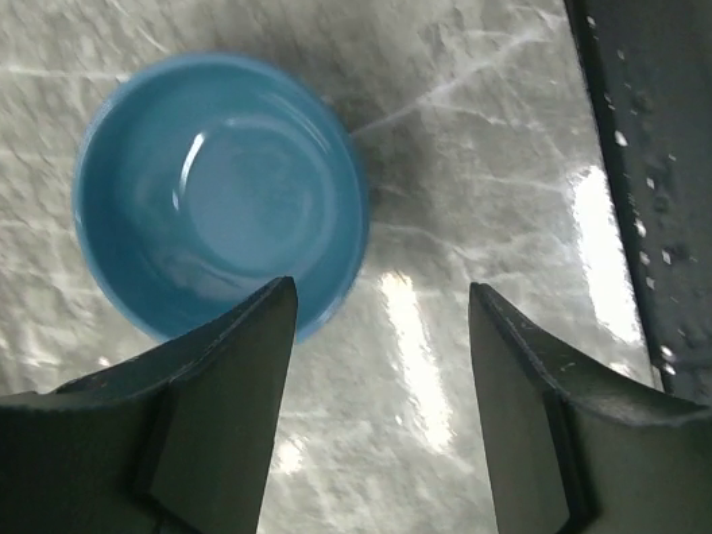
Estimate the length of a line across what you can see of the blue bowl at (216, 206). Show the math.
True size ≈ 11.2 cm
Opposite edges: (72, 197), (367, 197)
Apparent size = 367 - 72 = 295 px
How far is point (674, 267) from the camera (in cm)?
22.5
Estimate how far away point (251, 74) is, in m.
0.194
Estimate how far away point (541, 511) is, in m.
0.073
